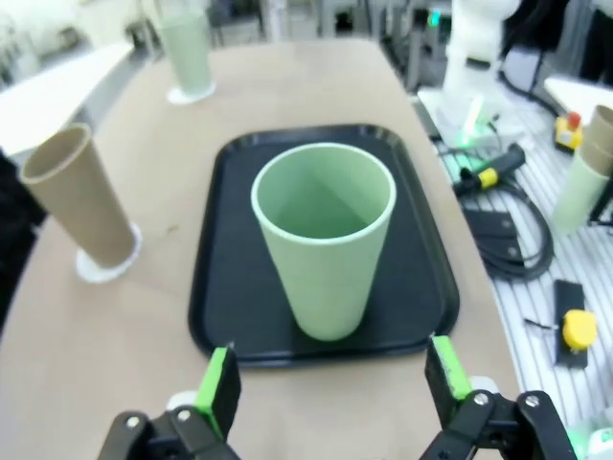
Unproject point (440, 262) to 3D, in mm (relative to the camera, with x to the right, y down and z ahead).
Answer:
(139, 28, 346)

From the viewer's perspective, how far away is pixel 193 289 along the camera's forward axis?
33.4 centimetres

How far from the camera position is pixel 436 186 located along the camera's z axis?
1.390ft

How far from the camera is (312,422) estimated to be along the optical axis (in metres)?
0.265

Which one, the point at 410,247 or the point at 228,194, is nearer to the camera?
the point at 410,247

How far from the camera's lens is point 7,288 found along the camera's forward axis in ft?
1.499

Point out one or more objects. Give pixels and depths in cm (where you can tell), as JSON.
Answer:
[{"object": "yellow button box", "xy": [575, 332], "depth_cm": 38.8}, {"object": "cup", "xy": [327, 239]}]

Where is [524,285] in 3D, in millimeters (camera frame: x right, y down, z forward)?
(355, 82, 490)

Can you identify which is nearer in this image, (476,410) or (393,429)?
(476,410)

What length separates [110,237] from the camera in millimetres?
344

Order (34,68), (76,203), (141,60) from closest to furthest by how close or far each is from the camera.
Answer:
(76,203) → (141,60) → (34,68)

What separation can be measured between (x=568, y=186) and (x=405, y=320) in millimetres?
443

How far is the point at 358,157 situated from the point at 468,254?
0.208 meters

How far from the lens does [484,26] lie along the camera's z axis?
0.530 metres

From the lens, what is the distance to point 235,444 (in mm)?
254

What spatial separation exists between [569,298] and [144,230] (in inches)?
25.33

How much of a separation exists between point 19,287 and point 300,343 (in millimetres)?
400

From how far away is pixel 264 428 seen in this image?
26.3 cm
